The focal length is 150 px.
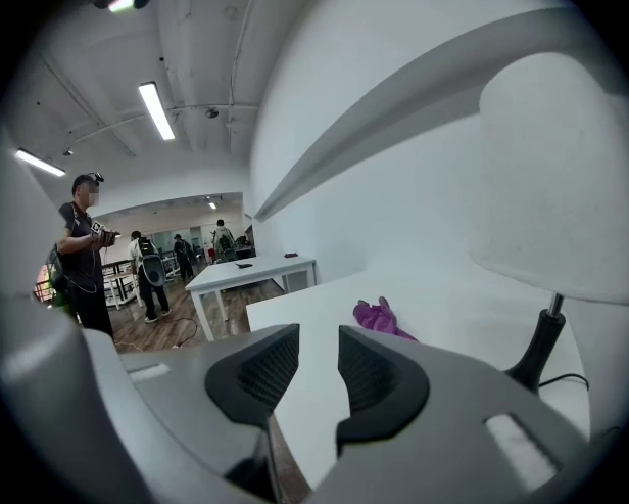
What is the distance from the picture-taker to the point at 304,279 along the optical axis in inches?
60.61

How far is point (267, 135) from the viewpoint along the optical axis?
5.148 ft

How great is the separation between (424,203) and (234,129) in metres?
3.31

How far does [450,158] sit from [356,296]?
54.7cm

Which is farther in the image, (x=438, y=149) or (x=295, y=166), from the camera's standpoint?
(x=295, y=166)

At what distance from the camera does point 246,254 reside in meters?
3.95

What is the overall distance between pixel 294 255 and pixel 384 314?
1.33 m

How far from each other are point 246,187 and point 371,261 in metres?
3.48

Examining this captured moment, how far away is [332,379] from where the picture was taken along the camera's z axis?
0.682ft

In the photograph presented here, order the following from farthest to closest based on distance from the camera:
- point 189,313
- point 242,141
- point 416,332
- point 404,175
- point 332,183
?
point 242,141
point 189,313
point 332,183
point 404,175
point 416,332

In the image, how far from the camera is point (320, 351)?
0.28 meters

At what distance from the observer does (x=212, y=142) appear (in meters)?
2.55

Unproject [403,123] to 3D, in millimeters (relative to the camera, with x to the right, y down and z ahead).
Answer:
(340, -497, 434)

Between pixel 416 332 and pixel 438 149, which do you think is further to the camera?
pixel 438 149

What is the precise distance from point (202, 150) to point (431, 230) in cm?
426.7

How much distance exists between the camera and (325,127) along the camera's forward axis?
0.63 m

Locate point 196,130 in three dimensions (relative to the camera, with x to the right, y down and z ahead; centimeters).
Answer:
(-223.5, -226.8, 202.2)

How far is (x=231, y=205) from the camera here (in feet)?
12.98

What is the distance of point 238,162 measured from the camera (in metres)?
3.09

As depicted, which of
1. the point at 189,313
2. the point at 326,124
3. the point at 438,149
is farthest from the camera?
the point at 189,313

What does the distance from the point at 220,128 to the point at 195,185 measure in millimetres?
1304

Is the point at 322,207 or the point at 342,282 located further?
the point at 322,207

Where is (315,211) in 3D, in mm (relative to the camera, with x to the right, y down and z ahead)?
(3, -315, 1160)
